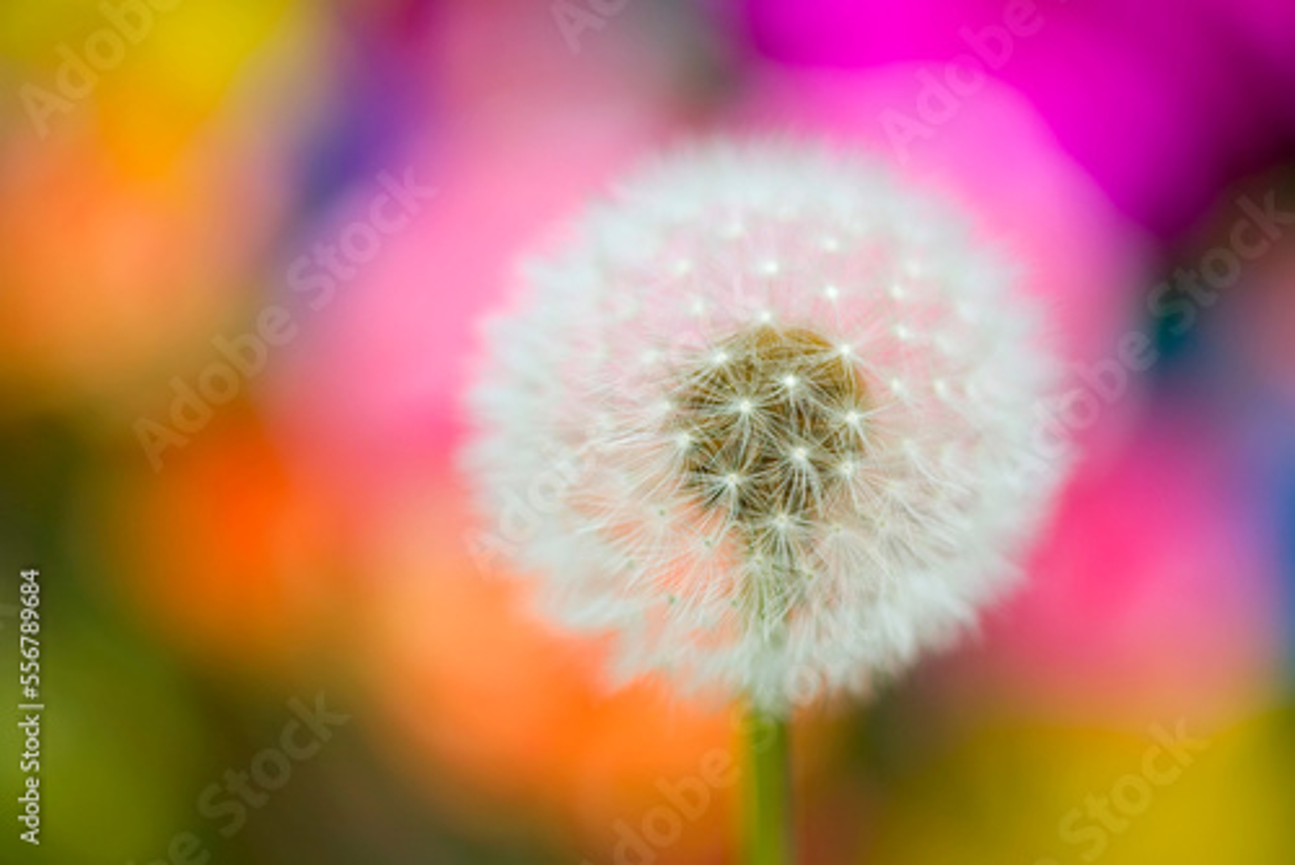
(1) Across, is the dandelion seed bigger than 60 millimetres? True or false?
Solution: false
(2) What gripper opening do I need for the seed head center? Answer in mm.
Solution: 15 millimetres
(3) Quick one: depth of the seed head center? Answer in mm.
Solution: 162 millimetres
